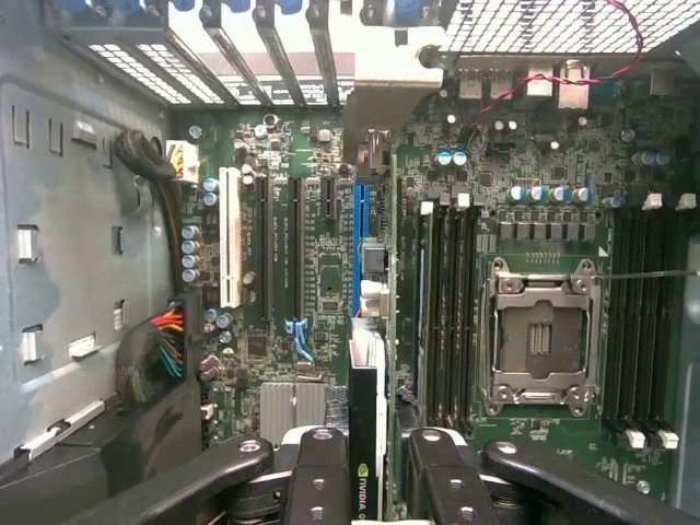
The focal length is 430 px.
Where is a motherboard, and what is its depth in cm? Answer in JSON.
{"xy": [518, 223], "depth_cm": 26.7}
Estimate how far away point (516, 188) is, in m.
0.263
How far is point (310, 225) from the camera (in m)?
0.275
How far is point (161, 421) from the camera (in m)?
0.213
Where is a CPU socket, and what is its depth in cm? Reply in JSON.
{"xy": [540, 330], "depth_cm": 27.4}
